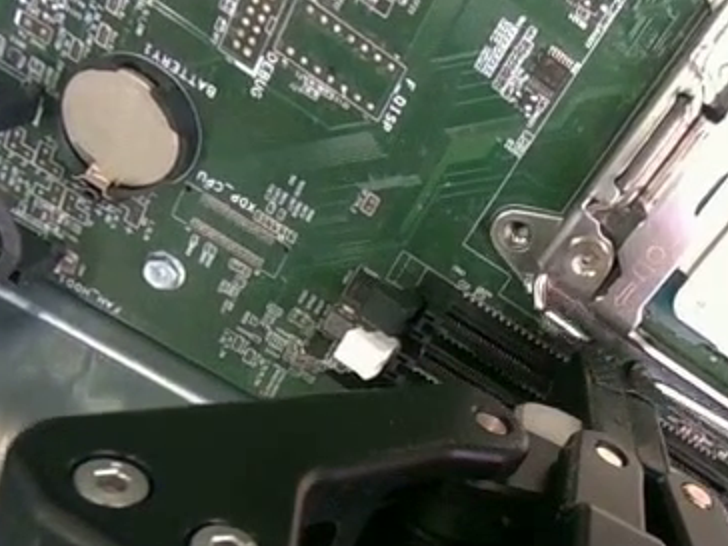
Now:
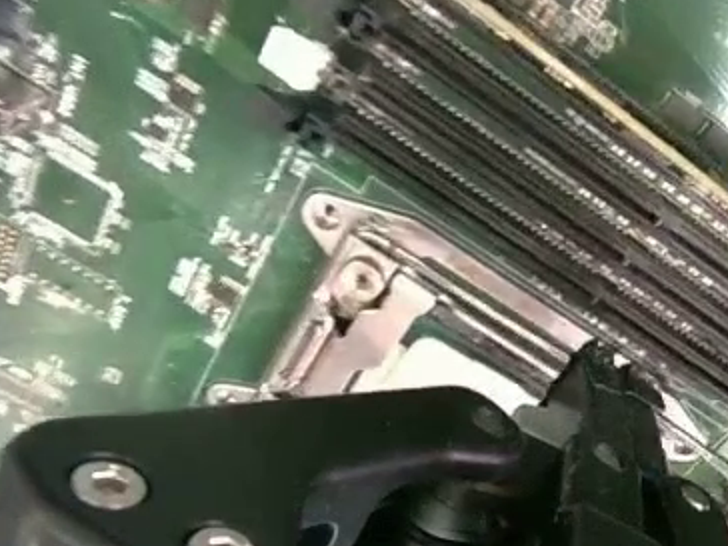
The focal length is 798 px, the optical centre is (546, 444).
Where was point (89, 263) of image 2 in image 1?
[371, 29]
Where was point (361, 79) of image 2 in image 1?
out of view
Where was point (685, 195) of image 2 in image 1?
out of view
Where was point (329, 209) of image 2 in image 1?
out of view
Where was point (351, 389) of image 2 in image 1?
[707, 203]
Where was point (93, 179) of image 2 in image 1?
out of view
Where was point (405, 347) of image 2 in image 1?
out of view
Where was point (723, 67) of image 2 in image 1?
out of view
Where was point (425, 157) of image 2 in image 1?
out of view
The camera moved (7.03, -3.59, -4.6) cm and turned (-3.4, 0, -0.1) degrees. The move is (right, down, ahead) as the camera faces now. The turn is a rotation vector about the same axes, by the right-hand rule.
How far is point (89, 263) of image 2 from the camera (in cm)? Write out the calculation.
Match in image 1: (371, 29)
Lens distortion: small
Without the rotation = (371, 29) rotated by (3.4, 0, 0.1) degrees = (366, -33)
Shift in y = -33 - 263 = -296 px
Pixels from centre = -33 - 444 = -477 px
Depth = (focal length × move down - pixels from centre × move ahead) / shift = (798 × (-3.59) - (-477) × (-4.6)) / (-296) = (-2864.82 - 2194.2) / (-296) = -5059.02 / (-296) = 17.1 cm
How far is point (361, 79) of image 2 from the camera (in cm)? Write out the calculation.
Match in image 1: out of view, so can't triangulate
Depth by eye ≈ 13.8 cm
